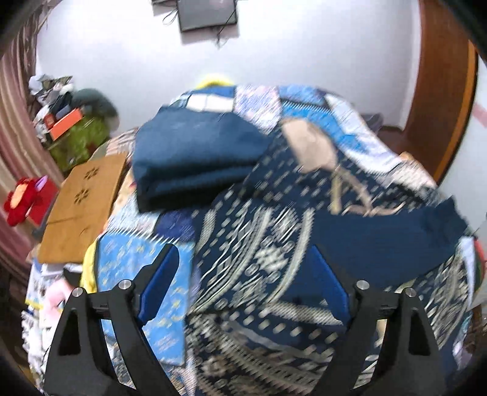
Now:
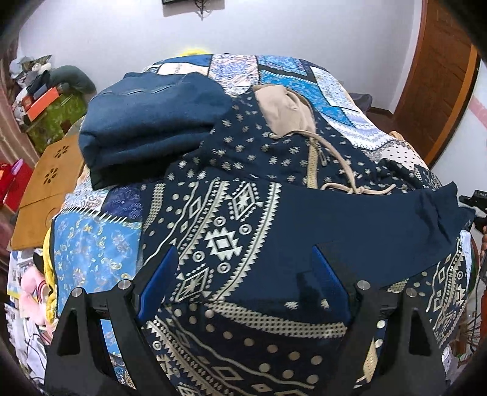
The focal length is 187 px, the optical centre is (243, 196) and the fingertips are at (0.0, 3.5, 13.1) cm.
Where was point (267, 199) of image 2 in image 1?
[303, 223]
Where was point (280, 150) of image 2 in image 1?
[310, 182]
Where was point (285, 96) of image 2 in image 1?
[309, 131]
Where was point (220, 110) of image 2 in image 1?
[258, 149]
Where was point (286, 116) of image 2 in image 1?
[312, 152]
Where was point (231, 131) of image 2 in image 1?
[270, 168]
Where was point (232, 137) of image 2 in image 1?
[271, 173]
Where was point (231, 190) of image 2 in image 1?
[274, 216]
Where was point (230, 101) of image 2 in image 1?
[267, 141]
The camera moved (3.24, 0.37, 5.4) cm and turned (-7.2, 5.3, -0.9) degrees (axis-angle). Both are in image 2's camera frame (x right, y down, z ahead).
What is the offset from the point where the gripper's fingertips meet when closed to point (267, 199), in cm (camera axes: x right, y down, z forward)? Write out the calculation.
Same point in image 1: (303, 223)
Lens distortion: too large to triangulate
Depth by eye ≈ 21.1 cm
Right of the camera = (x − centre x) × depth ÷ focal length = (267 − 243) × 21.1 ÷ 187 = 2.7 cm
Down from the camera = (y − centre y) × depth ÷ focal length = (199 − 196) × 21.1 ÷ 187 = 0.3 cm
From the fingertips = (right, down, depth) − fingertips = (2.7, 0.3, 21.1) − (0.0, 3.5, 13.1) = (2.7, -3.2, 8.0) cm
Between the fingers? no
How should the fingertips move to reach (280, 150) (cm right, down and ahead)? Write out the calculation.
Same point in image 1: (310, 182)
Lens distortion: too large to triangulate
Depth by eye ≈ 23.5 cm
Right of the camera ≈ 4.8 cm
Down from the camera ≈ -6.1 cm
From the fingertips = (right, down, depth) − fingertips = (4.8, -6.1, 23.5) − (0.0, 3.5, 13.1) = (4.8, -9.6, 10.4) cm
Between the fingers? no
